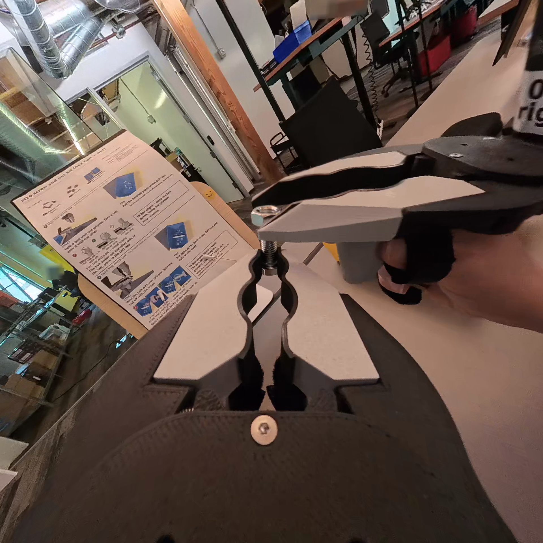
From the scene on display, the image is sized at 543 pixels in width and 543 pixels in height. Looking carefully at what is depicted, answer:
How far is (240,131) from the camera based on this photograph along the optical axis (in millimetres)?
2827

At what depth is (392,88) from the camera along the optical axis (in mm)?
3944

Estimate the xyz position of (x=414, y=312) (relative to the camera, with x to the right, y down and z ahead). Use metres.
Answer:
(0.239, 0.068, 0.381)

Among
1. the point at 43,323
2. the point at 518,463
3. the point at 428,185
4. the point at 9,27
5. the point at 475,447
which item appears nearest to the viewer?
the point at 428,185

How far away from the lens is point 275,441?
49 mm

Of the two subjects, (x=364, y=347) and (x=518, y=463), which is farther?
(x=518, y=463)

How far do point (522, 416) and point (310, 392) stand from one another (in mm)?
329

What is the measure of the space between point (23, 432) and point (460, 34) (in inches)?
318.00

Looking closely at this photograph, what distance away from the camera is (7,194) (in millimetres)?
4769

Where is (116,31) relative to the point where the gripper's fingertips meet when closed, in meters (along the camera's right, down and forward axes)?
(-1.927, -2.979, 2.689)

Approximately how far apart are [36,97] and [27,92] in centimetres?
7.9

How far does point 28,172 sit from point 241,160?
438.2 cm

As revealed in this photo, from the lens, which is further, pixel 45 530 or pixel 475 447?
pixel 475 447

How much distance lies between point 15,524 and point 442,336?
3040 millimetres

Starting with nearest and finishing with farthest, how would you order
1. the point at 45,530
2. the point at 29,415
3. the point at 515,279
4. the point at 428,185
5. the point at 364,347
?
the point at 45,530
the point at 364,347
the point at 428,185
the point at 515,279
the point at 29,415

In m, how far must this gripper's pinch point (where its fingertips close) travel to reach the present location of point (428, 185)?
0.091

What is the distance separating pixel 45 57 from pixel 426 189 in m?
3.614

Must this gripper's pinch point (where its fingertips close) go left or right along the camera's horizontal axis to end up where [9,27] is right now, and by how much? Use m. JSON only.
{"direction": "left", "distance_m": 2.224}

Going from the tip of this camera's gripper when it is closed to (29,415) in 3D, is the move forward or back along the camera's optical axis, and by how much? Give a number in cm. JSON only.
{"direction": "forward", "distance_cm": 245.5}

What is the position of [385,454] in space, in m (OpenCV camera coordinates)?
(0.023, 0.037, 0.046)

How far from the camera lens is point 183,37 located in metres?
2.307

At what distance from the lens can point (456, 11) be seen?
3441 mm

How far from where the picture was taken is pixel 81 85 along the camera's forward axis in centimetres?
284.9

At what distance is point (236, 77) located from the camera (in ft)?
14.363

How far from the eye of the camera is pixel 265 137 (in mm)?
4880

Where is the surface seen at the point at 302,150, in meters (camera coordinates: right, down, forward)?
(0.131, -0.514, 0.963)

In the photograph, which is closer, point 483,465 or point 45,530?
point 45,530
